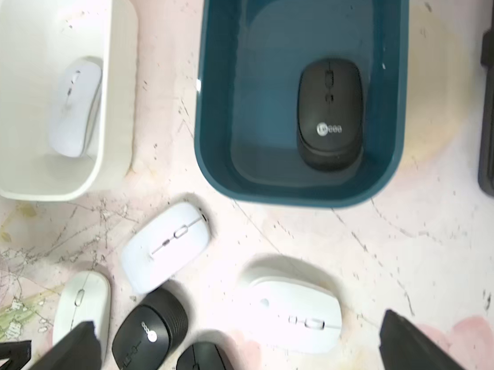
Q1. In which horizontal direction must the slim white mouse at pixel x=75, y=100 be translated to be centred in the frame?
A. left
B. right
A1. B.

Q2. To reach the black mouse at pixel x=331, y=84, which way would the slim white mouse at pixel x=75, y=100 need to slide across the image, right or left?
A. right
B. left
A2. A.

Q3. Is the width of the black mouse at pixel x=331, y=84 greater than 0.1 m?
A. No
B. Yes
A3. A.

